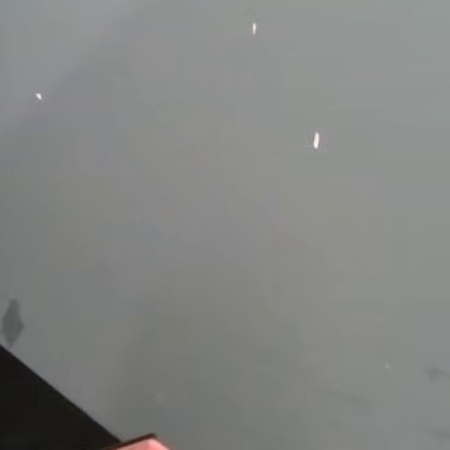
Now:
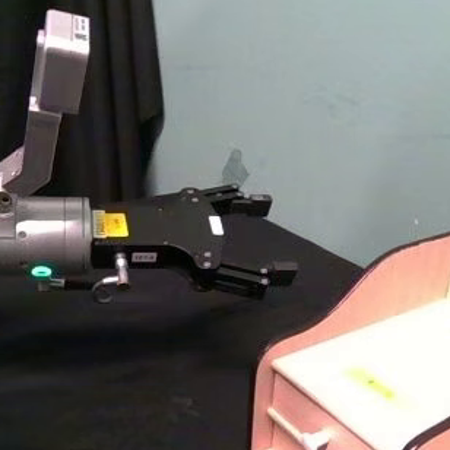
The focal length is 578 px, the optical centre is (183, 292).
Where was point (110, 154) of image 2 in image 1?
out of view
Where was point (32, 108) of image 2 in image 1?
out of view
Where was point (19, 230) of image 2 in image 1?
out of view
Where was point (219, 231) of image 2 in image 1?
out of view
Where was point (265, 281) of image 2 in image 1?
out of view
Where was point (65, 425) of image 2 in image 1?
out of view
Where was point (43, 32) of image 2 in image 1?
out of view
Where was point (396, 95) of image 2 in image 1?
[141, 275]
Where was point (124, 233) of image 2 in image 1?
out of view
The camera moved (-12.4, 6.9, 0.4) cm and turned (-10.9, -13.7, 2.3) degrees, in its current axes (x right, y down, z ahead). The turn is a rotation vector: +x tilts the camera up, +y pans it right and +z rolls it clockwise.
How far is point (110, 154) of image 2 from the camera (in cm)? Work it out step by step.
In image 1: out of view, so can't triangulate
Estimated depth ≈ 103.2 cm
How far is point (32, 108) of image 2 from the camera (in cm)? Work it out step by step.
In image 1: out of view, so can't triangulate
Estimated depth ≈ 31.9 cm
